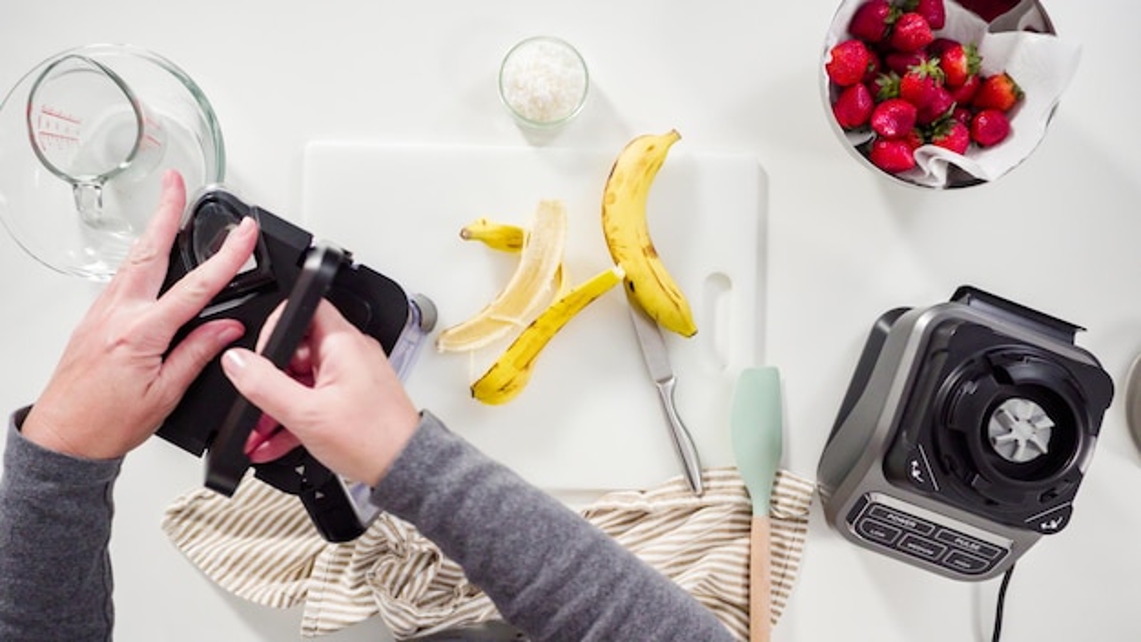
Prompt: what is distance of the white cutting board to the camera
Response: 45.0 inches

Prompt: For this image, determine the depth of the glass measuring cup at (92, 132).
Response: 43.4 inches

Prompt: Estimate how far from the lens pixel (733, 424) is.
Response: 44.2 inches

Prompt: The ripe banana at (637, 232) is how far from the camera?
Response: 43.3 inches

Prompt: distance the white cutting board at (598, 347) and the ripe banana at (637, 232)
Response: 4.3 inches

